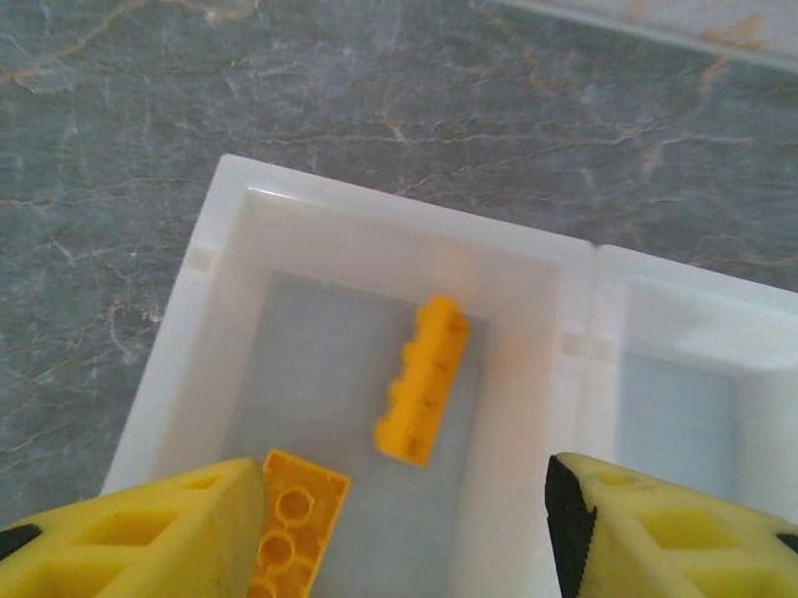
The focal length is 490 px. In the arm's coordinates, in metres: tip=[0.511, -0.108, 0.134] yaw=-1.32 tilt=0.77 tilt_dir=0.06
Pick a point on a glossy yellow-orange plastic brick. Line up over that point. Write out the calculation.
Glossy yellow-orange plastic brick: at (405, 432)
Spot straight below the gripper: (355, 466)
Offset right in the image ~ 0.016 m
Offset up in the image ~ 0.011 m
Image right, in the arm's axes = (cos(yaw), sin(yaw)) = (cos(-1.32), sin(-1.32)) = (0.248, -0.969)
Image up, in the arm's axes = (-sin(yaw), cos(yaw)) = (0.969, 0.248)
Move = offset right * image right + offset up * image up = 0.016 * (0.248, -0.969) + 0.011 * (0.969, 0.248) = (0.015, -0.013) m
Target = tip + move = (0.511, -0.108) + (0.015, -0.013) = (0.526, -0.121) m
Length of the move = sqrt(0.015**2 + (-0.013)**2) = 0.01985 m
Already lined up (within 0.02 m)? 0.01985 < 0.02, so yes
